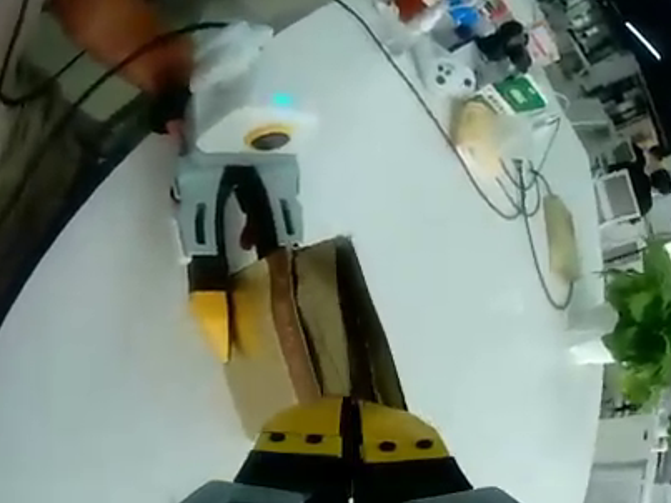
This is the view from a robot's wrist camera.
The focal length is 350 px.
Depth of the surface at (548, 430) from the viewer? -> ~54.2 cm
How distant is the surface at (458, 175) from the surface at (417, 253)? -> ~18.7 cm
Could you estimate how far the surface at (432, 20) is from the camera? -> ~44.0 cm
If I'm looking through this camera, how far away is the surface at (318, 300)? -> ~13.6 cm
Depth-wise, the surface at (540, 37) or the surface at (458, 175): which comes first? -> the surface at (458, 175)
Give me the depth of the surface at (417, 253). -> ~42.4 cm
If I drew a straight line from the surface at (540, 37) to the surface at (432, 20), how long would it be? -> ~84.9 cm
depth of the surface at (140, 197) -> ~25.1 cm
